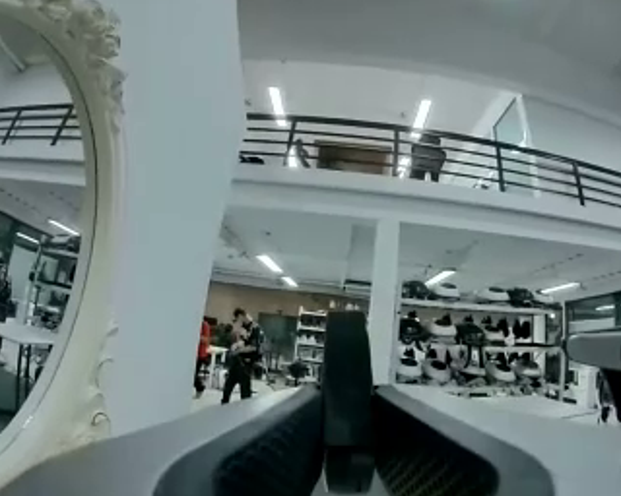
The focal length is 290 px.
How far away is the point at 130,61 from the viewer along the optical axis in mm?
444

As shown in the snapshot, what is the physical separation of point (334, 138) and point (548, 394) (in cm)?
399.0

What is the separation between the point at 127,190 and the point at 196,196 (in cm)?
35.6

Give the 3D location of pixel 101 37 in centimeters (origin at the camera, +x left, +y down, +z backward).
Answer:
(31.4, -30.7, -33.1)

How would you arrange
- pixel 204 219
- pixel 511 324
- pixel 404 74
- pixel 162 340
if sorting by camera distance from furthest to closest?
pixel 404 74 > pixel 511 324 > pixel 204 219 > pixel 162 340

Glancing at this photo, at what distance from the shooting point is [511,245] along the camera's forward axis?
3.16m

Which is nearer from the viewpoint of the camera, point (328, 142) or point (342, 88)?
point (328, 142)

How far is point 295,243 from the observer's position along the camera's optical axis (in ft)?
14.62

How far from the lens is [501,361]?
2.73m

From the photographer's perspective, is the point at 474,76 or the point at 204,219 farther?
the point at 474,76

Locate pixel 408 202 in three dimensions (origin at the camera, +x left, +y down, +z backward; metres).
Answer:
(-1.042, -0.492, -2.980)

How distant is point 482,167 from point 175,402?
3837mm

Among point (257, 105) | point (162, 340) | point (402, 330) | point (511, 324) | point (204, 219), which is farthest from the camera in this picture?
point (257, 105)

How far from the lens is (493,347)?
2633 millimetres

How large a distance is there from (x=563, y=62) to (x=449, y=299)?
4.20 m

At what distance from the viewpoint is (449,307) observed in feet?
9.17

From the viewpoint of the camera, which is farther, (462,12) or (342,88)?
(342,88)

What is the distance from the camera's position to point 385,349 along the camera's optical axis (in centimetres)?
260.8

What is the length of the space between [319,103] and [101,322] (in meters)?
5.49

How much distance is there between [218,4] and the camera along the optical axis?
706 millimetres

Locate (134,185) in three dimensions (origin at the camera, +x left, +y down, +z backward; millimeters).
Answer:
(362, -128, -554)

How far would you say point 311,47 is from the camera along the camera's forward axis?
12.617 ft

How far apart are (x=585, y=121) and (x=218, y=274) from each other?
7.69 m
